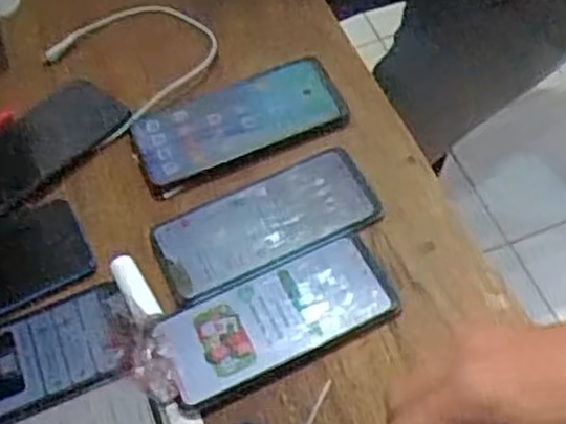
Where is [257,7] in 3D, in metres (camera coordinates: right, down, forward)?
(-0.024, -0.193, 0.771)

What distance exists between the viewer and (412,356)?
1.778ft

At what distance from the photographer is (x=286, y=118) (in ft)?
2.18

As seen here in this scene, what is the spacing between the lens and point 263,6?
76.7cm

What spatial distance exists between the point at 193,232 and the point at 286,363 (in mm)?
130

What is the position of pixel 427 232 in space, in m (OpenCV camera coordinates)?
(0.106, 0.015, 0.599)

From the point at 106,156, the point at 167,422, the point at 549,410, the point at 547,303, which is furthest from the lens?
the point at 547,303

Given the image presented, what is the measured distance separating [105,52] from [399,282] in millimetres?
358

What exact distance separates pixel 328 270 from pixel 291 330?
0.05 metres

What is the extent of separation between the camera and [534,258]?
1.37 meters

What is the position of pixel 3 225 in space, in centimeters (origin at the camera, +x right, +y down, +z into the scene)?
(-21.3, 1.0, 62.8)

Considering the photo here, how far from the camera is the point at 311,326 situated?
559 millimetres

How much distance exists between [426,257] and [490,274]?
4.7 cm

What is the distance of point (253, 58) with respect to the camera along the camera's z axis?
74.1 centimetres

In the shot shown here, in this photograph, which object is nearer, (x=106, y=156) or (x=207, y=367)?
(x=207, y=367)

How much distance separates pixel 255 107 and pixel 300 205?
0.11 meters

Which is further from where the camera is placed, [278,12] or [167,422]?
[278,12]

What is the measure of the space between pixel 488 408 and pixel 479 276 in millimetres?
234

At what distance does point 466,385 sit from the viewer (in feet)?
1.20

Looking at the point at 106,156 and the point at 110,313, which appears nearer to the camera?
the point at 110,313

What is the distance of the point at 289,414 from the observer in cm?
53.5

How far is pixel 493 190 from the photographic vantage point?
149.8 cm

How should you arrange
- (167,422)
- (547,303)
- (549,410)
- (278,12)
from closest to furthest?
(549,410)
(167,422)
(278,12)
(547,303)
